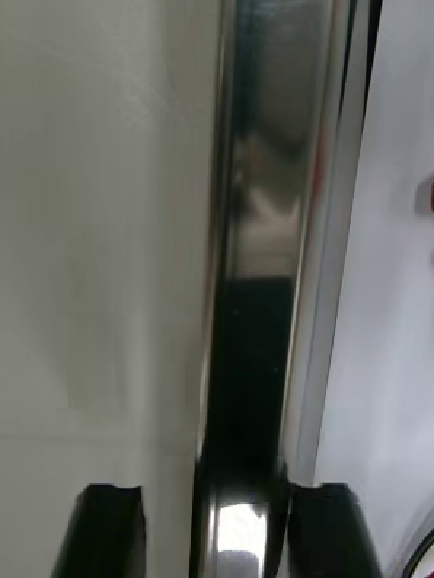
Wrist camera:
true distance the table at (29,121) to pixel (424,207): 6.7 centimeters
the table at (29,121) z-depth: 9.2 centimeters
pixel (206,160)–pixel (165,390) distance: 4.7 centimeters
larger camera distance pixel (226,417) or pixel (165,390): Pixel (165,390)
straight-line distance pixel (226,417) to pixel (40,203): 4.9 centimeters
